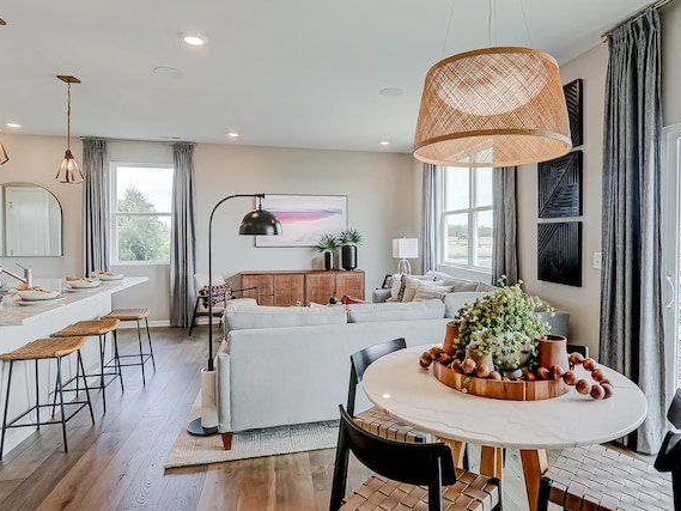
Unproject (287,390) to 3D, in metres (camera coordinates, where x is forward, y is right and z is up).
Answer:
(2.79, -0.35, -0.90)

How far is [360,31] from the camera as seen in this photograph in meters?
2.88

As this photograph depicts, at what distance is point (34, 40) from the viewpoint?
3.07m

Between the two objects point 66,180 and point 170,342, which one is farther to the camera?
point 170,342

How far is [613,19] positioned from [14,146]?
6.99 metres

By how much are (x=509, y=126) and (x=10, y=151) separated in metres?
6.82

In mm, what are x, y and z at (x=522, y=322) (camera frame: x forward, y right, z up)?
(1606, 709, -261)

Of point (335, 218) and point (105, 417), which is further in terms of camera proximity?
point (335, 218)

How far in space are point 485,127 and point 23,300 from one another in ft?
9.87

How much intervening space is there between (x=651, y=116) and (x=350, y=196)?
185 inches

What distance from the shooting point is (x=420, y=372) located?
1789mm

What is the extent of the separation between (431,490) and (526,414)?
462mm

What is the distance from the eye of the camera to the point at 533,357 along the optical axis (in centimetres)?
161

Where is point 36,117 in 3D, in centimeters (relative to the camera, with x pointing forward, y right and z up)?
(500, -359, 163)

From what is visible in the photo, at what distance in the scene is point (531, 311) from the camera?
65.1 inches

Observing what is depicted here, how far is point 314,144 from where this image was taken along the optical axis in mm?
6319

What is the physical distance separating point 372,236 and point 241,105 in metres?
3.22

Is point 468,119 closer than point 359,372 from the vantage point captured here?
Yes

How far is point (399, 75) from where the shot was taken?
3.66 m

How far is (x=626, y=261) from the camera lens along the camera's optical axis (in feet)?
8.54

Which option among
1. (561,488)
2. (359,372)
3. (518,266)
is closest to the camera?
(561,488)

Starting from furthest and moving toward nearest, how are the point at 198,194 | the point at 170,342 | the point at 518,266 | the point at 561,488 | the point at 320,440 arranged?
the point at 198,194 → the point at 170,342 → the point at 518,266 → the point at 320,440 → the point at 561,488

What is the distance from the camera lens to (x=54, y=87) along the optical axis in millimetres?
3992
